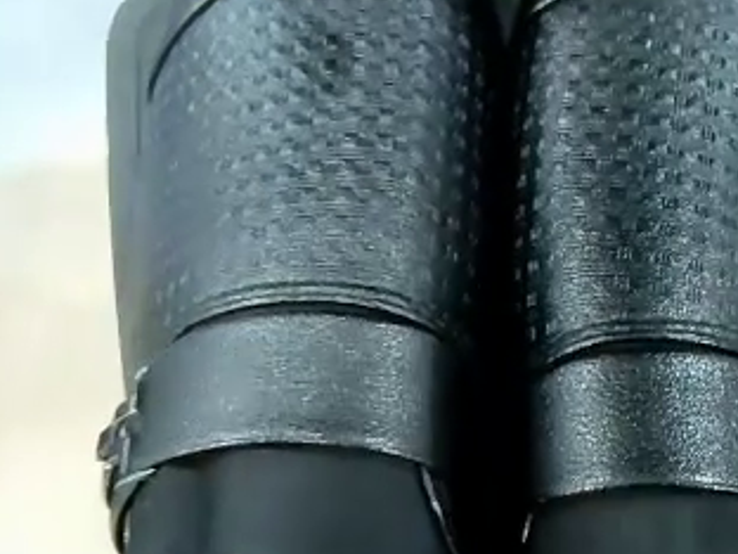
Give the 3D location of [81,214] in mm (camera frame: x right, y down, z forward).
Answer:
(-121, -28, 346)

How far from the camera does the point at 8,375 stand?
1.120 feet

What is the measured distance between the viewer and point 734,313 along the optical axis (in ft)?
0.366

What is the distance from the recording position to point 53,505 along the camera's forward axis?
32.6 cm

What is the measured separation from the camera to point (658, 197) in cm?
12.1

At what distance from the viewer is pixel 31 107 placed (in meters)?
1.341

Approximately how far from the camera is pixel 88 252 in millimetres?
342

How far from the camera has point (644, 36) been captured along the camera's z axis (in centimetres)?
13.0

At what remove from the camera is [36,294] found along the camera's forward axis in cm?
34.4

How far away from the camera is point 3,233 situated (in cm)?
35.4
